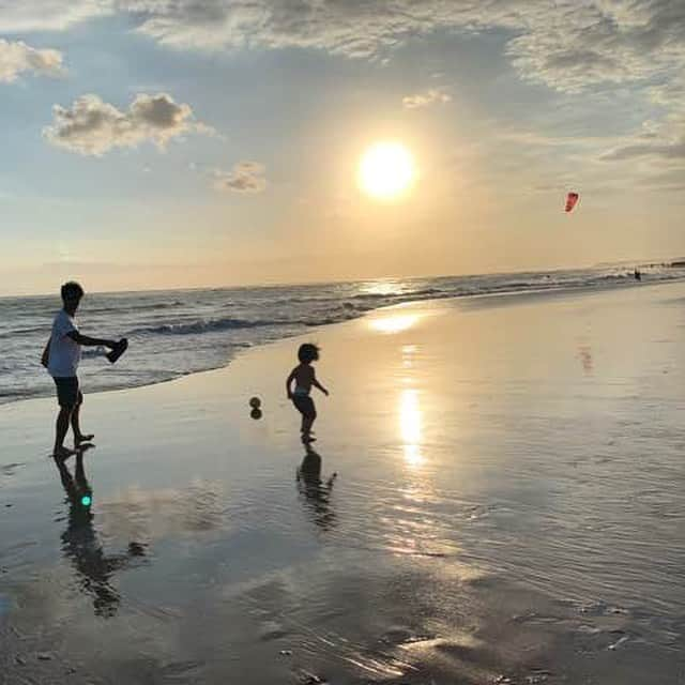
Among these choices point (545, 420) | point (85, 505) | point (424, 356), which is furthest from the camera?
point (424, 356)

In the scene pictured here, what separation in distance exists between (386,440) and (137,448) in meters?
2.92

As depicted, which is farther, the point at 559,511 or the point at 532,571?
the point at 559,511

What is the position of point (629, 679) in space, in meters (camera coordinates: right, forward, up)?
(1.23, 3.08, -1.44)

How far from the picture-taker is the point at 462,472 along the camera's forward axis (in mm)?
6484

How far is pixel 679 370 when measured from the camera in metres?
11.2

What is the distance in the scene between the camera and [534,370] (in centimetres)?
1250

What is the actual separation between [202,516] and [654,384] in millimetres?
7121

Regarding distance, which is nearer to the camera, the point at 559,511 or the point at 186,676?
the point at 186,676

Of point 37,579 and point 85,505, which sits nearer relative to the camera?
point 37,579

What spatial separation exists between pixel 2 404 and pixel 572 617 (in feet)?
37.5

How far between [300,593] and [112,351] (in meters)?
4.79

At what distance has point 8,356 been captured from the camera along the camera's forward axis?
22109 millimetres

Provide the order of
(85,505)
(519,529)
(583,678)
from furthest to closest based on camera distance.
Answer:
(85,505) > (519,529) > (583,678)

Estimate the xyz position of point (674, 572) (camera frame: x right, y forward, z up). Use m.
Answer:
(1.89, 4.10, -1.31)

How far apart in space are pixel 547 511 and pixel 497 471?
1.18m

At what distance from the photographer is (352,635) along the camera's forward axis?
362cm

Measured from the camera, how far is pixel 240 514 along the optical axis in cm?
569

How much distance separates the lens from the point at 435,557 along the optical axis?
179 inches

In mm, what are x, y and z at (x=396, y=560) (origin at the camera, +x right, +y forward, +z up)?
(340, 4531, -1370)

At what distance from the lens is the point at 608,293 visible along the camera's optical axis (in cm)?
4044

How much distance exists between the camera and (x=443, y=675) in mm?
3195

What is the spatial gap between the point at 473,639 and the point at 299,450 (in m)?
4.54
